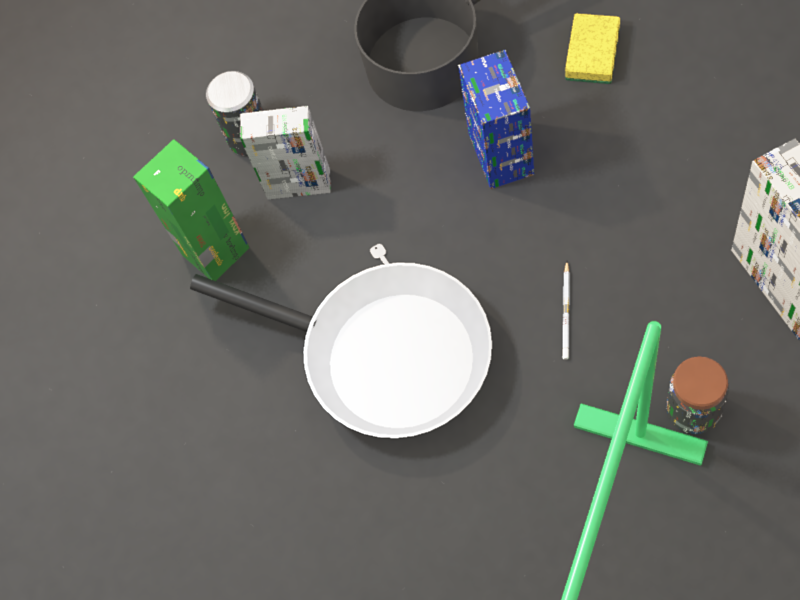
Q1. How long would a straight line from the pencil at pixel (566, 313) to the box at pixel (285, 152) be in metres?
A1. 0.4

Q2. More than 2.1 metres between the camera and the pencil at pixel (566, 313)? Write 1 for yes and 0 for no.
A2. 0

Q3. I need to know if the point at (546, 517) is closer than 0.7 metres to the camera. Write 1 for yes and 0 for no.
A3. 0

Q4. distance the point at (68, 550) and the pan at pixel (386, 346)
Use metres.
A4. 0.5

Q5. Along the viewing direction, how far away is the point at (246, 520) in metres?
A5. 1.6

Q6. How far away from the viewer does the pan at pixel (386, 346) sit in metres?
A6. 1.6

